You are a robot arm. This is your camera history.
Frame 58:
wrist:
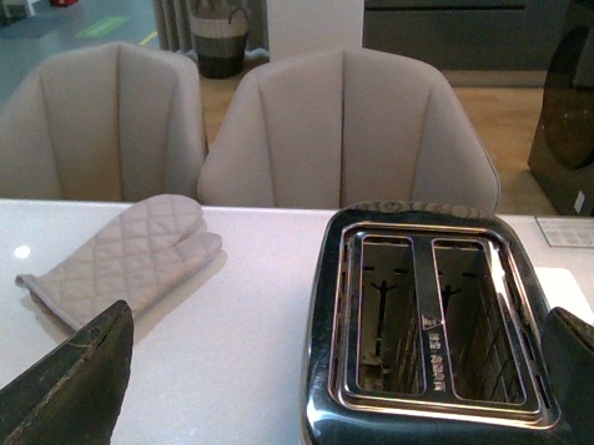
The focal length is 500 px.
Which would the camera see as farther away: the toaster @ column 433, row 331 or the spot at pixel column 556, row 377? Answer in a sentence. Comparing the toaster @ column 433, row 331 with the spot at pixel column 556, row 377, the object at greater depth is the toaster @ column 433, row 331.
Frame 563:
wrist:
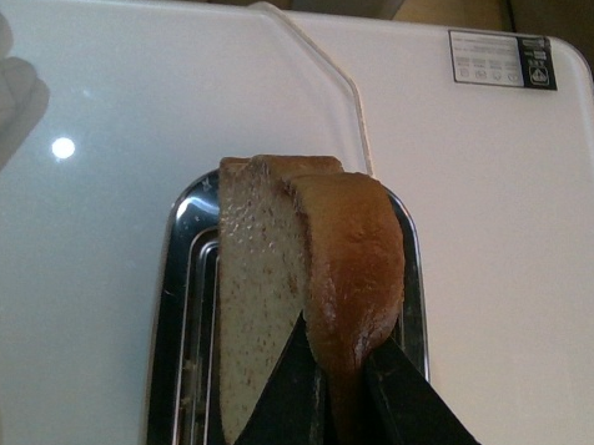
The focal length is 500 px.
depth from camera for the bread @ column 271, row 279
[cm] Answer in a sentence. Along the camera's viewing axis, the bread @ column 271, row 279 is 12.4 cm out.
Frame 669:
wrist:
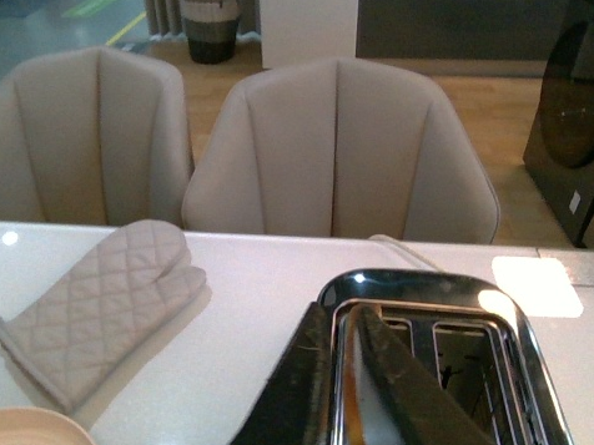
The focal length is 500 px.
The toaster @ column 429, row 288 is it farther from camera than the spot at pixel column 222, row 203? No.
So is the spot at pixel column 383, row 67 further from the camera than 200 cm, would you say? No.
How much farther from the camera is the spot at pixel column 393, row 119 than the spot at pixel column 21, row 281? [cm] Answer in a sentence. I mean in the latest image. How much farther the spot at pixel column 393, row 119 is than the spot at pixel column 21, row 281 from the camera: 17.8 cm.
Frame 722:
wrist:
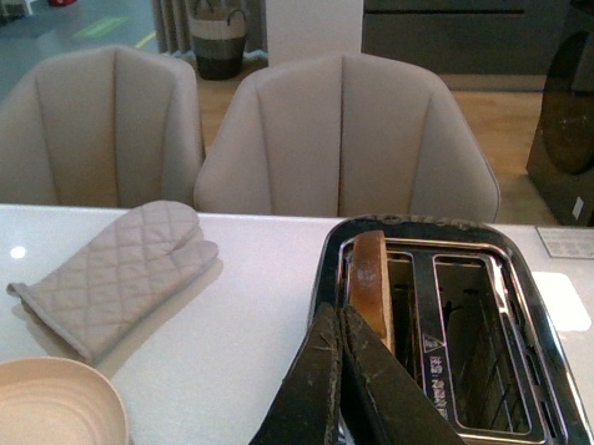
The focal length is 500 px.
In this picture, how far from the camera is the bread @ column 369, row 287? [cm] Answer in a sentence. The distance from the camera to the bread @ column 369, row 287 is 30.0 cm.
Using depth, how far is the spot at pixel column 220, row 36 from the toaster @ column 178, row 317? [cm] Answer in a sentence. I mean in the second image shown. The spot at pixel column 220, row 36 and the toaster @ column 178, row 317 sit about 37.1 cm from each other.
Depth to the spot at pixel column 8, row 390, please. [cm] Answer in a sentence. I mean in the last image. From the lens, the spot at pixel column 8, row 390 is about 48.1 cm away.
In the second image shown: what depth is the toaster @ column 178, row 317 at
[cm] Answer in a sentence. Measured from the camera, the toaster @ column 178, row 317 is 26.9 cm away.
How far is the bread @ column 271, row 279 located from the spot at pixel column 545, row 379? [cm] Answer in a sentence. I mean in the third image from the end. The 3D distance between the bread @ column 271, row 279 and the spot at pixel column 545, row 379 comes to 47.7 cm.
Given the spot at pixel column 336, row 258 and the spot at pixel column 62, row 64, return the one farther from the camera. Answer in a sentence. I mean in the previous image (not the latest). Between the spot at pixel column 336, row 258 and the spot at pixel column 62, row 64, the one lying at greater depth is the spot at pixel column 62, row 64.
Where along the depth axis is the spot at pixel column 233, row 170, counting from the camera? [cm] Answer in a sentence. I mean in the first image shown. The distance from the camera to the spot at pixel column 233, row 170 is 84.0 cm.
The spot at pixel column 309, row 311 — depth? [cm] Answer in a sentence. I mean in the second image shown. The distance between the lens and the spot at pixel column 309, row 311 is 8.2 cm.
